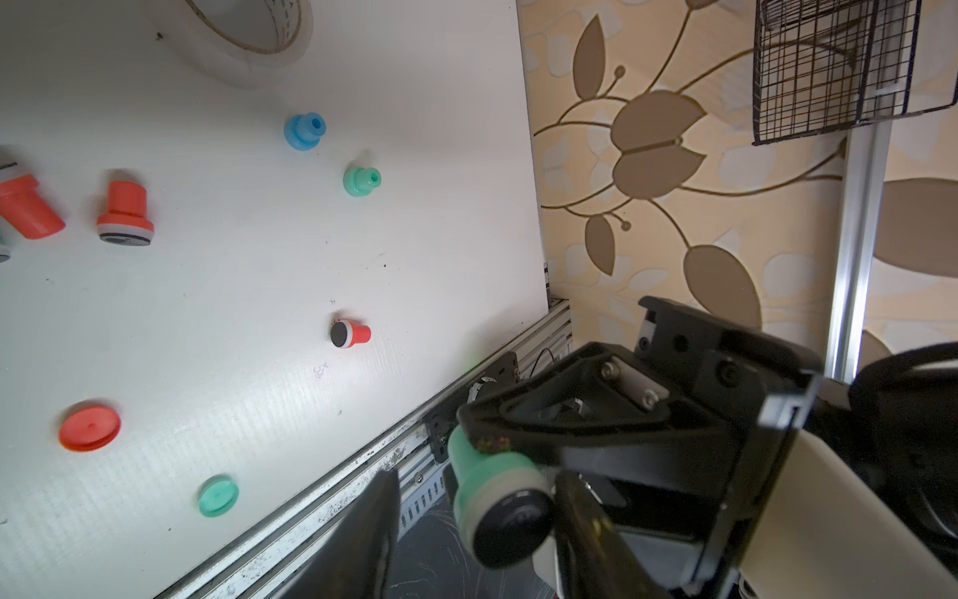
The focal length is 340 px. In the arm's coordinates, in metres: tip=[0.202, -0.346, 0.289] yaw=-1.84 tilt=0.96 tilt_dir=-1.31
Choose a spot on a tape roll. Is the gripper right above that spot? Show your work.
Tape roll: at (257, 23)
Where the gripper would land: (478, 488)
Gap right in the picture: about 0.033 m (measured parallel to the ground, though from here the point appears left of the landing spot)
Gap up in the picture: about 0.255 m
Picture right, in the arm's axes = (cos(yaw), sin(yaw)) = (cos(-1.84), sin(-1.84)) = (-0.266, -0.964)
Picture up, in the arm's axes = (-sin(yaw), cos(yaw)) = (0.964, -0.266)
Move = gap right * picture right + gap up * picture up = 0.033 * (-0.266, -0.964) + 0.255 * (0.964, -0.266) = (0.237, -0.100) m
New position = tip + move = (0.202, -0.346) + (0.237, -0.100) = (0.439, -0.446) m
Length of the move = sqrt(0.237^2 + (-0.100)^2) = 0.257 m
Lined up (within 0.02 m)? 0.257 >= 0.02, so no
